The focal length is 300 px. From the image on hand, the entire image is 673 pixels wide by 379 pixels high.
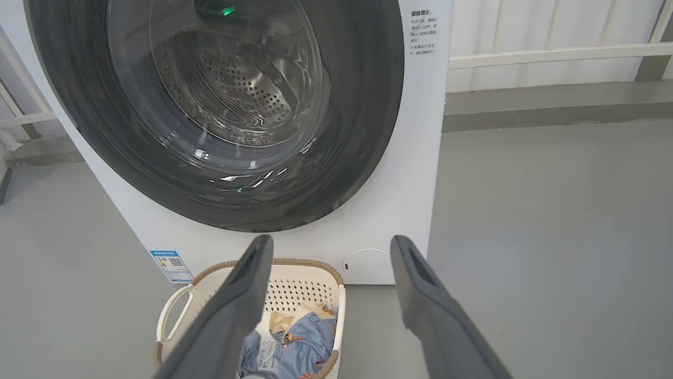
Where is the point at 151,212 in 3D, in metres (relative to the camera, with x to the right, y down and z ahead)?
(-0.340, 0.043, 0.527)

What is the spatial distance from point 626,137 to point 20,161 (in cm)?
257.6

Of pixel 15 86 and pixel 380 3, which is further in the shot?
pixel 15 86

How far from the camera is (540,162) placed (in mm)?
943

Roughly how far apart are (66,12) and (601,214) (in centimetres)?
107.3

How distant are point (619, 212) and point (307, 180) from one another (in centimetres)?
78.5

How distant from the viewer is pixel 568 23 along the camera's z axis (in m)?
1.062

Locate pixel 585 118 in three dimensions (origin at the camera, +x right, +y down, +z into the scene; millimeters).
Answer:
(915, -261, 1120)

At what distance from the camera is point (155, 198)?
472mm

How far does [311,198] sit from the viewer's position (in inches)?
16.97

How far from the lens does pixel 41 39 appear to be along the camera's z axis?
0.334 m

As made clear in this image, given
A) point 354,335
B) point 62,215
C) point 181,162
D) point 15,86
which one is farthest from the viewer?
point 15,86

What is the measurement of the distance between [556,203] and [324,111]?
708mm

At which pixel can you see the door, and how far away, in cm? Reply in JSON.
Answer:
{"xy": [371, 99], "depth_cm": 34.0}

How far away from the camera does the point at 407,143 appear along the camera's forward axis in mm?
415

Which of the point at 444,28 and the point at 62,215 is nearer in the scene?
the point at 444,28

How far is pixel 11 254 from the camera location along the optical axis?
0.842 metres

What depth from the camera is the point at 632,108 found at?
3.535ft
